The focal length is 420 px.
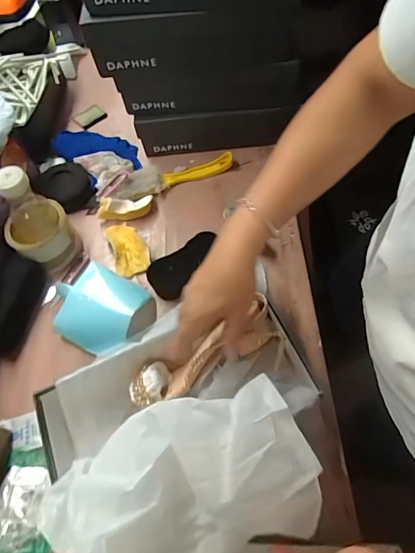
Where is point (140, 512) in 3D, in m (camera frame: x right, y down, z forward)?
(-0.056, 0.197, 0.413)

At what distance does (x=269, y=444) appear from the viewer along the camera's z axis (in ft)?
1.38

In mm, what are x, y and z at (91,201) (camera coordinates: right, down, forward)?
(-199, -138, 722)

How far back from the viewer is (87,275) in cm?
62.3

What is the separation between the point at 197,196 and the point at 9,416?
424 mm

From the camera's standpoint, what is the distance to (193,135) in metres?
0.72

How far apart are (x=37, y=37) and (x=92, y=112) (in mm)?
170

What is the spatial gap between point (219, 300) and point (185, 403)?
107 mm

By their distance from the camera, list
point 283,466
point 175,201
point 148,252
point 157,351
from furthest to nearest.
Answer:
1. point 175,201
2. point 148,252
3. point 157,351
4. point 283,466

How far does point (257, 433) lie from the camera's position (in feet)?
1.40

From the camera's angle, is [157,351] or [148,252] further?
[148,252]

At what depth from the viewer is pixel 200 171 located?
0.74m

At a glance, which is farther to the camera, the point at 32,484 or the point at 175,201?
the point at 175,201

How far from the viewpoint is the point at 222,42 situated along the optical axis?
556 mm

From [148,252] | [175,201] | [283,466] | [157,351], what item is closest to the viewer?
[283,466]

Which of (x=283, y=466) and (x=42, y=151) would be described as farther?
(x=42, y=151)

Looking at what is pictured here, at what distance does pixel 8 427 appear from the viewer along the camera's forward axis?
59.1cm

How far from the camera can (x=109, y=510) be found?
0.40 metres

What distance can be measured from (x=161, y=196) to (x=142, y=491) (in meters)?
0.45

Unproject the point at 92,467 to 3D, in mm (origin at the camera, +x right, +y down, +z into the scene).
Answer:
(-100, 161, 418)

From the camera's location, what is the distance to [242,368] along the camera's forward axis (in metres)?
0.53

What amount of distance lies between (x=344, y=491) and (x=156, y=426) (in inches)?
10.08
